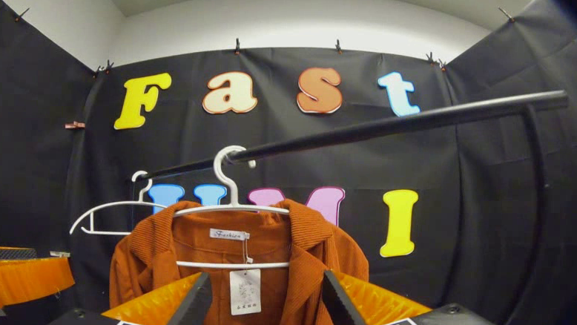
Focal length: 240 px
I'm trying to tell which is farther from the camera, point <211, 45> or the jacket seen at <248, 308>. The more distant is point <211, 45>.
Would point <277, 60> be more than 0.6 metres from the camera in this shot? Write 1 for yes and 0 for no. 1
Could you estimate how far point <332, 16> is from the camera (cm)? I'd say 156.2 centimetres.
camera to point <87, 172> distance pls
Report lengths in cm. 76.9 centimetres.
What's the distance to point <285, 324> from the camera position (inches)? The camera is 10.0 inches from point <285, 324>.
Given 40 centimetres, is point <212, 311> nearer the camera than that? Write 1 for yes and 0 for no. 1
